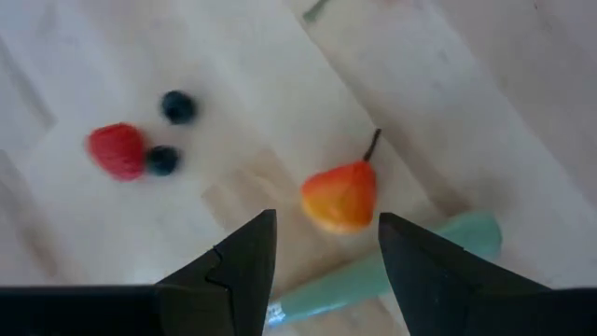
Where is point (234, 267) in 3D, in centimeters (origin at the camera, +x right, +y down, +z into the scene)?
(-1.4, 2.1, 6.5)

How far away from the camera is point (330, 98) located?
130 millimetres

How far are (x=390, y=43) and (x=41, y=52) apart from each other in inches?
7.02

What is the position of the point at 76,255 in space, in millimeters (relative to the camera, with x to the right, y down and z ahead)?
(-125, 47, 166)

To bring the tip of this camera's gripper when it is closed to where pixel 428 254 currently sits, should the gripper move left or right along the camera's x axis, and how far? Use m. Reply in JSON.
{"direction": "right", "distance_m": 0.021}

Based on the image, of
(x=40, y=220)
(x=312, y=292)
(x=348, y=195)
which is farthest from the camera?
(x=40, y=220)

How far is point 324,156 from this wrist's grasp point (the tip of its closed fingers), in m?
0.034

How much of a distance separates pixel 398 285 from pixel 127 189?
138 millimetres

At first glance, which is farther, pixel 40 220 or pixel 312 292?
pixel 40 220

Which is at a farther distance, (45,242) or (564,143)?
(45,242)

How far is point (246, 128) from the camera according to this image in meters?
0.139

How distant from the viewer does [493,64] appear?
116 mm

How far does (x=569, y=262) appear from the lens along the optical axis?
11.7 cm

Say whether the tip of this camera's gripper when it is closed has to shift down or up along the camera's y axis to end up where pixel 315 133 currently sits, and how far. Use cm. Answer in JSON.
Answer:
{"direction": "up", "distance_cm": 3.5}

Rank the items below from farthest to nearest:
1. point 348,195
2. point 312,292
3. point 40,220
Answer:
point 40,220 → point 312,292 → point 348,195

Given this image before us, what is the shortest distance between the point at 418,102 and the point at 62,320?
0.124 m

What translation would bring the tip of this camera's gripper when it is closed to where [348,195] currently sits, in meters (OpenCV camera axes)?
(0.007, -0.010, 0.002)

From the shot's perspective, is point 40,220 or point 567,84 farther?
point 40,220

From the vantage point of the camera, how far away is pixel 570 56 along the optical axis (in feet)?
0.363

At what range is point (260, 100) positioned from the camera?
13.6 centimetres

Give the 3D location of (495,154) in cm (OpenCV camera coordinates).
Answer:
(7.7, -0.6, 11.9)

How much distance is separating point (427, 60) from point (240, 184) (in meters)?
0.097

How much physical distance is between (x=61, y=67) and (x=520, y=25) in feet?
0.702

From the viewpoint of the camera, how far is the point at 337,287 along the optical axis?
5.10 inches

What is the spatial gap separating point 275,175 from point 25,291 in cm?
10.6

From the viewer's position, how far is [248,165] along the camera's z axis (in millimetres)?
140

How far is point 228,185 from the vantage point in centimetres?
14.3
